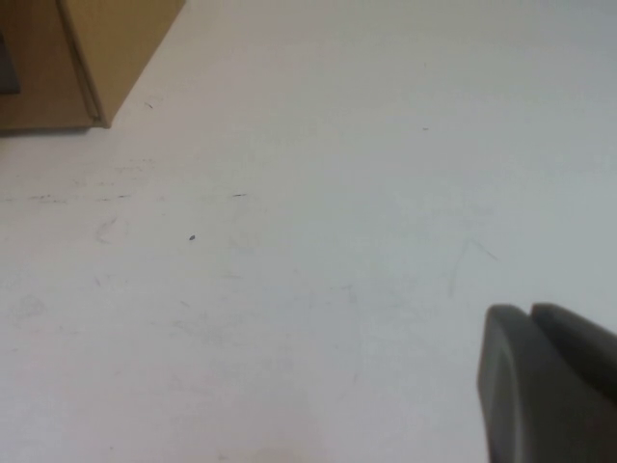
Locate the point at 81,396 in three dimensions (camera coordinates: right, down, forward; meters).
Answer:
(-0.098, 0.071, 0.264)

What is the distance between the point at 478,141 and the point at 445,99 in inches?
2.44

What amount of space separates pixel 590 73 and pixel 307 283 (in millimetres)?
321

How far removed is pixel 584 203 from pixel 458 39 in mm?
247

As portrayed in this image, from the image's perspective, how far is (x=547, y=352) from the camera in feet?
0.303

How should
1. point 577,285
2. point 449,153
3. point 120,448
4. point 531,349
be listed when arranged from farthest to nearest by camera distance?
point 449,153 > point 577,285 > point 120,448 > point 531,349

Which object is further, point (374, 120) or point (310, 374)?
point (374, 120)

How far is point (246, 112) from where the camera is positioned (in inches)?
17.79

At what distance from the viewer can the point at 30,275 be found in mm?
327

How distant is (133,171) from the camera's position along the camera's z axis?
0.399 meters

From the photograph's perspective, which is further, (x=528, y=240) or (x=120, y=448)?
(x=528, y=240)

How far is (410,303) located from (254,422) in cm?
10.0

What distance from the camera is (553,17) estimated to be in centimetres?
55.8

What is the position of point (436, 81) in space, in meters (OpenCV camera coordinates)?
(0.110, -0.127, 0.474)

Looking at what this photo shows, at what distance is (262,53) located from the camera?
0.530 meters

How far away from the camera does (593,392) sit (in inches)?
3.29

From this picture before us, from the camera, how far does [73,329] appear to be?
0.295 metres

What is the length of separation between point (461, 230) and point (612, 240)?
0.263 ft

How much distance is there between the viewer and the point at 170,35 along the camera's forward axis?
0.571 metres

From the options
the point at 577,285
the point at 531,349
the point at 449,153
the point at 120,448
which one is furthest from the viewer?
the point at 449,153

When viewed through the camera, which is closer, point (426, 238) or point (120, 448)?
point (120, 448)

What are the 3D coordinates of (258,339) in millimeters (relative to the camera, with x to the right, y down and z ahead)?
(-20, 49, 283)

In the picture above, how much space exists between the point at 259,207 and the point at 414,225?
9.5cm
